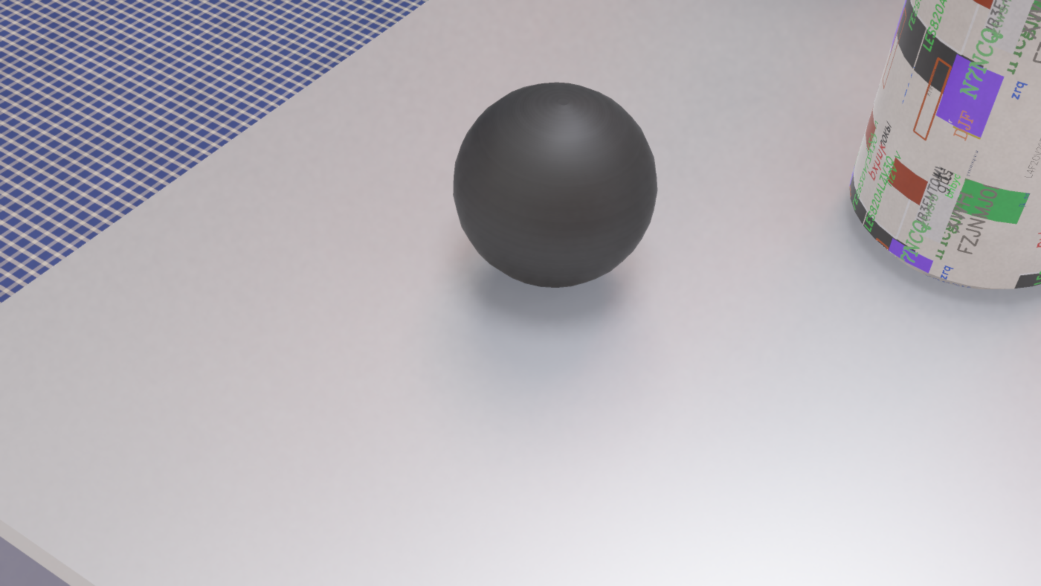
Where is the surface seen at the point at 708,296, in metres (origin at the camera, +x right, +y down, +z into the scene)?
(0.046, 0.001, 0.313)

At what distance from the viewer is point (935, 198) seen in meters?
0.302

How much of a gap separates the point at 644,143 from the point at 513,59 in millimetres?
99

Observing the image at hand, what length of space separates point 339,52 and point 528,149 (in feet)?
4.516

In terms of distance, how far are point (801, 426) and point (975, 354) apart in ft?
0.168

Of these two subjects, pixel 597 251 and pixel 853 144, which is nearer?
pixel 597 251

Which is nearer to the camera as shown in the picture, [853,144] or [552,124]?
[552,124]

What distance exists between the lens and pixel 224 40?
63.54 inches

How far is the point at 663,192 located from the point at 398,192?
0.229ft

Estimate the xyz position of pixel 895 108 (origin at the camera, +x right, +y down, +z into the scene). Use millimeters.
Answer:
(88, -43, 303)

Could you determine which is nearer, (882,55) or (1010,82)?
(1010,82)

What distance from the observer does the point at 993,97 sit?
0.278m

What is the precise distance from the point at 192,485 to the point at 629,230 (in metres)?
0.109

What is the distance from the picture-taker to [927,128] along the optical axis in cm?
29.4

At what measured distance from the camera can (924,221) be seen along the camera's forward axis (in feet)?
1.007

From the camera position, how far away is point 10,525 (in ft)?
0.834

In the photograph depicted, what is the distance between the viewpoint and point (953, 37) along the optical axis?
0.914ft

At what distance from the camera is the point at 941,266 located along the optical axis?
312mm

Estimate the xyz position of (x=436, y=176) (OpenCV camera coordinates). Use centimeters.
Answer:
(-2.2, -3.1, 33.9)

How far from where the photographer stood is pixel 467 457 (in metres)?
0.273

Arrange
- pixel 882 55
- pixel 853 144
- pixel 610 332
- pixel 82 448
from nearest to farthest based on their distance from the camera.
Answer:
pixel 82 448 < pixel 610 332 < pixel 853 144 < pixel 882 55

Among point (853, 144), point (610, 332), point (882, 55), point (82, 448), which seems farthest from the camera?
point (882, 55)
